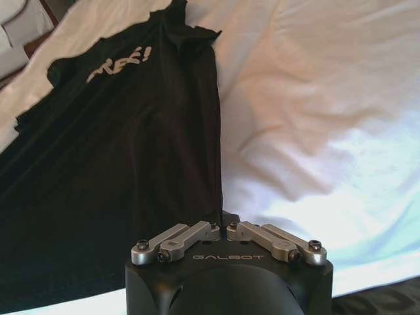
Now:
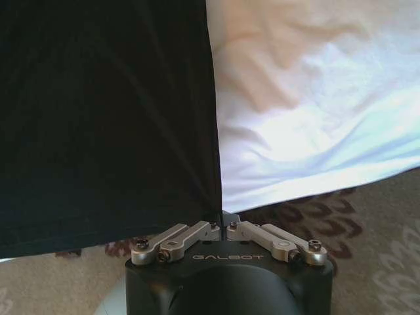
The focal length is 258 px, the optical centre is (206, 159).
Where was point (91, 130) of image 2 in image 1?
[132, 229]
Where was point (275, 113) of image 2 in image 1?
[311, 200]
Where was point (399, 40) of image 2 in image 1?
out of view
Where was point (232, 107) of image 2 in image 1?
[266, 196]
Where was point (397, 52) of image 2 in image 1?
out of view
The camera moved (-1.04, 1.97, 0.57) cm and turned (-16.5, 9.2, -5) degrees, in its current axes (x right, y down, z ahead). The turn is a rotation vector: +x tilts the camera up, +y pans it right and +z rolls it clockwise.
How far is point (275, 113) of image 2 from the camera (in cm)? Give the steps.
Match in image 1: (311, 200)
Lens distortion: small
Corrected for the turn = (311, 200) rotated by (16.5, -9.2, 5) degrees = (264, 132)
Shift in y = 132 − 113 = 19 px
Pixels from centre = 132 − 159 = -27 px
Depth = (focal length × move down − pixels from centre × move ahead) / shift = (258 × 1.97 − (-27) × 0.57) / 19 = (508.26 − (-15.39)) / 19 = 523.65 / 19 = 27.6 cm
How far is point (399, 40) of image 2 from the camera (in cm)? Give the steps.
Match in image 1: out of view, so can't triangulate
Depth ≈ 23.4 cm
